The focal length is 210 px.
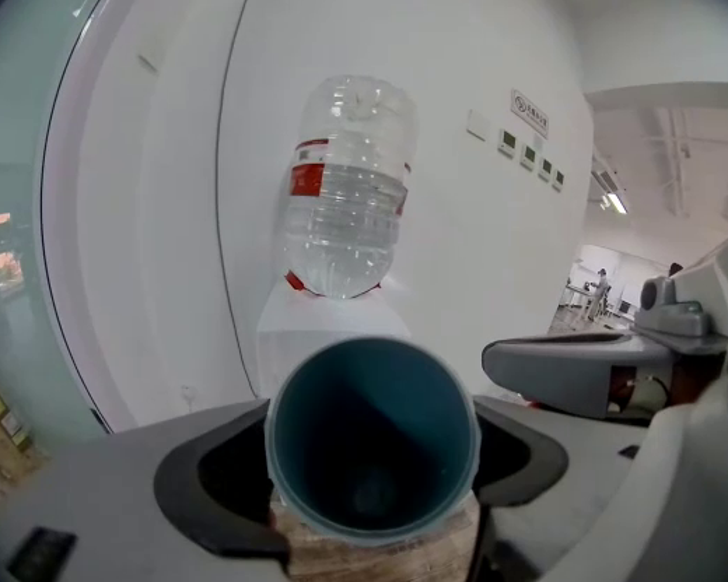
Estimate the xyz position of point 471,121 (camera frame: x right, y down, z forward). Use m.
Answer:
(0.375, -0.606, 0.577)

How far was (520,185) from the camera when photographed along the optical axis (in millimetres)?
713

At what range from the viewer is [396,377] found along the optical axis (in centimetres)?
9.4

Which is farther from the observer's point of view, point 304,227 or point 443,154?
point 443,154

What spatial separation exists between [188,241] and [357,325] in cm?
52.8

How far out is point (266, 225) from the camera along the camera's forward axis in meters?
0.54

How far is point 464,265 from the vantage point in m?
0.76

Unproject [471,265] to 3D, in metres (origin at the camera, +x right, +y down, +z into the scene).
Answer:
(0.421, -0.103, 0.773)

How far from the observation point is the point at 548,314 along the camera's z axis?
41.41 inches

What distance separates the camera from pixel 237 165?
0.46 meters

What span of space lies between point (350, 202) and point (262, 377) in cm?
37.0

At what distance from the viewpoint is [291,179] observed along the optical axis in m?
0.38

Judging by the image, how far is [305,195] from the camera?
35.3 cm

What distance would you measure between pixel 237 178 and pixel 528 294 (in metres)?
1.32

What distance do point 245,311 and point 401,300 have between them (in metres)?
0.51

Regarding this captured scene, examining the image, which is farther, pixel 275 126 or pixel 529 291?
pixel 529 291

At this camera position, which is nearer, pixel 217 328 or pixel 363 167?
pixel 363 167
